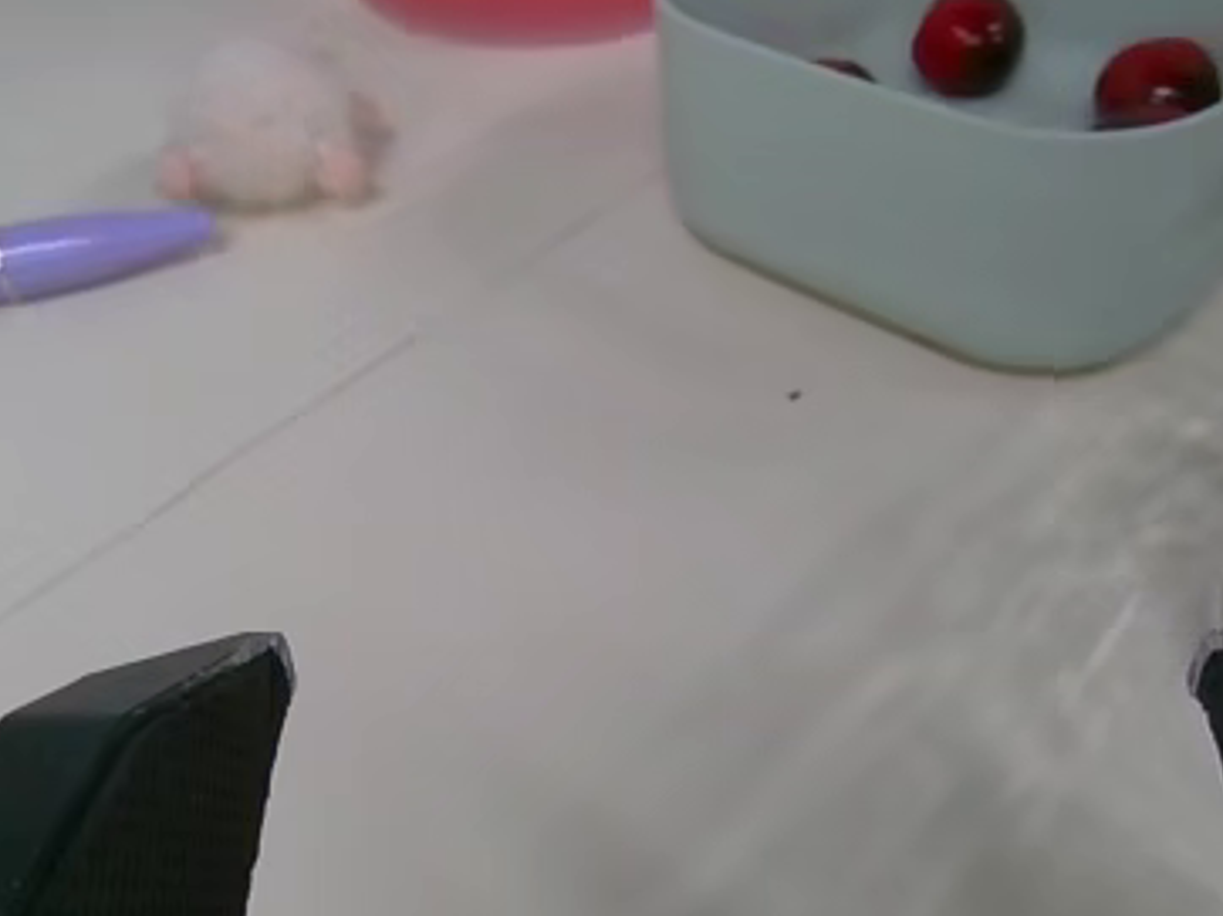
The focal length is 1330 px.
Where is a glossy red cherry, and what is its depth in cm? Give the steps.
Location: (971, 38)
Opposite edges: (924, 18), (1014, 63)
Size in pixels = sqrt((1014 - 924)^2 + (63 - 18)^2) = 101 px
Real size ≈ 2.9 cm
Distance = focal length * real size / size in pixels = 1330 * 2.9 / 101 = 38.2 cm
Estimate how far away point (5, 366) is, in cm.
32.7
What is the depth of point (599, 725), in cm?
23.8
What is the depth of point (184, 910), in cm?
7.8
